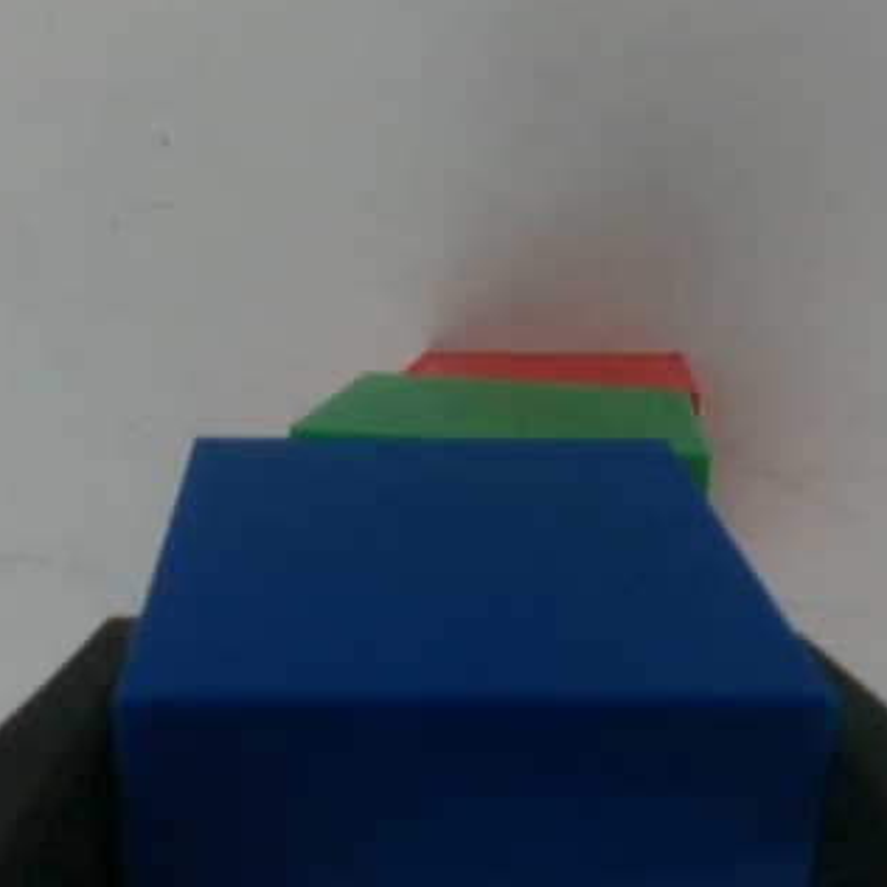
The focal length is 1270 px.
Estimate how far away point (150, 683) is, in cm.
9.3
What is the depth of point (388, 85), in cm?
23.7
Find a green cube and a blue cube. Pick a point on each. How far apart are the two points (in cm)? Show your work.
Green cube: pixel (391, 405), depth: about 20.4 cm
Blue cube: pixel (472, 680), depth: about 9.5 cm
Gap in the image plane: about 1.9 cm
Depth gap = 20.4 - 9.5 = 10.9 cm
Distance = sqrt(gap in the image plane^2 + depth gap^2) = sqrt(1.9^2 + 10.9^2) = 11.1 cm
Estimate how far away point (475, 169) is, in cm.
23.7
